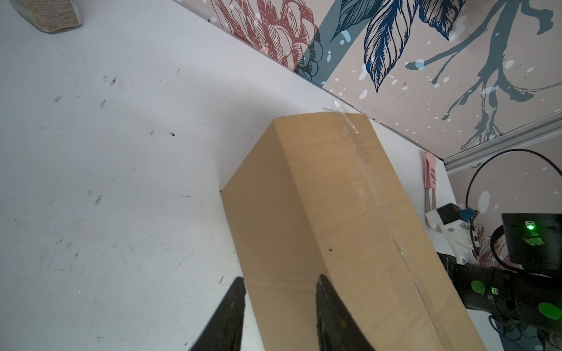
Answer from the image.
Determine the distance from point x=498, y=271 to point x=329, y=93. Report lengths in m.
Around 0.465 m, point to point.

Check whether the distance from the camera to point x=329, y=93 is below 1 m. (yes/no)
Yes

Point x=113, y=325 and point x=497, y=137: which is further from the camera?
Point x=497, y=137 is deeper.

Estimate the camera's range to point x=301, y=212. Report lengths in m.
0.135 m, roughly.

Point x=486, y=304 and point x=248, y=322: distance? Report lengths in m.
That's roughly 0.314 m.

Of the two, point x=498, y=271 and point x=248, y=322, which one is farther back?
I'd go with point x=498, y=271.

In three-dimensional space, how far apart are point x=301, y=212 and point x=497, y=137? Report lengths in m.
They're about 0.823 m apart.

